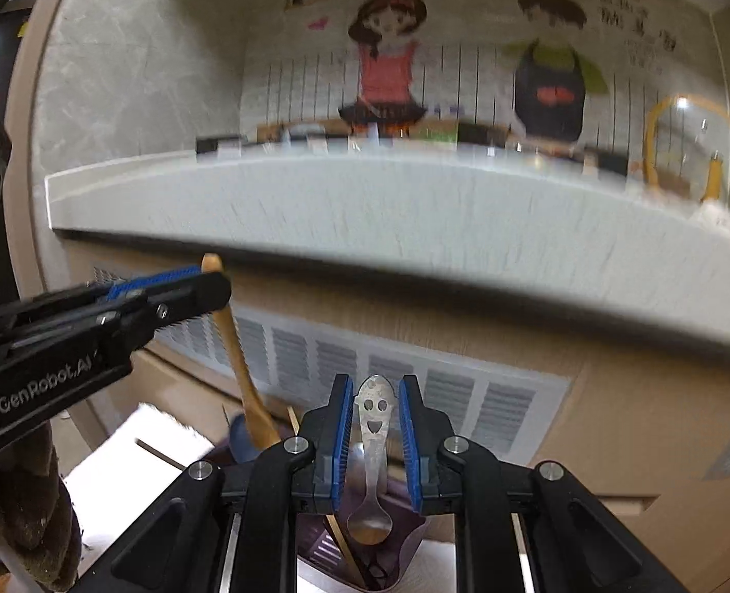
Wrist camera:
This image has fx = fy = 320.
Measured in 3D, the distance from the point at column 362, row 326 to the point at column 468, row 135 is 599 millimetres.
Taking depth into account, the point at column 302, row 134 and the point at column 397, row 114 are 262 millimetres apart.
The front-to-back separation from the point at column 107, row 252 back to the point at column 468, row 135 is 291 millimetres.
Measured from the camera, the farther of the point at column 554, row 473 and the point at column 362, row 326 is the point at column 362, row 326.
